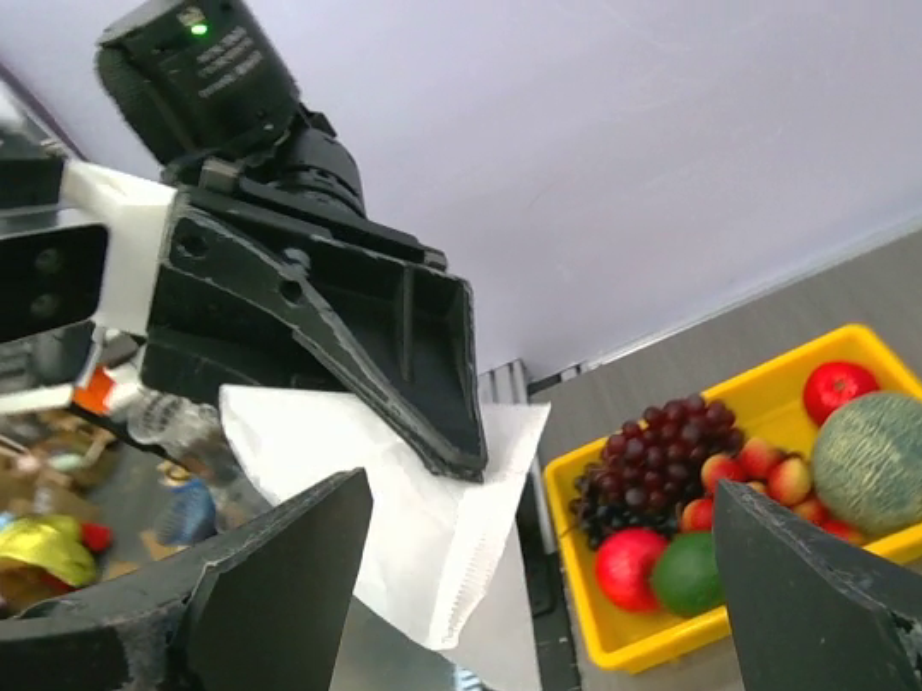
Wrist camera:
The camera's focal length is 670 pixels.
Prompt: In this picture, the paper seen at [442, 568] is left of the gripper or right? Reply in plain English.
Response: To line up with the paper seen at [442, 568], the gripper must shift left.

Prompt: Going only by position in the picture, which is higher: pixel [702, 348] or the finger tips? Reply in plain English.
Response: Pixel [702, 348] is higher in the picture.

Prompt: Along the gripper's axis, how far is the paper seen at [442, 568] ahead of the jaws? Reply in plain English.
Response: In the gripper's forward direction, the gap from the tips to the paper seen at [442, 568] measures 0.8 centimeters.

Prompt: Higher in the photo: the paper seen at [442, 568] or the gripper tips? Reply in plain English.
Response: The gripper tips are higher in the photo.

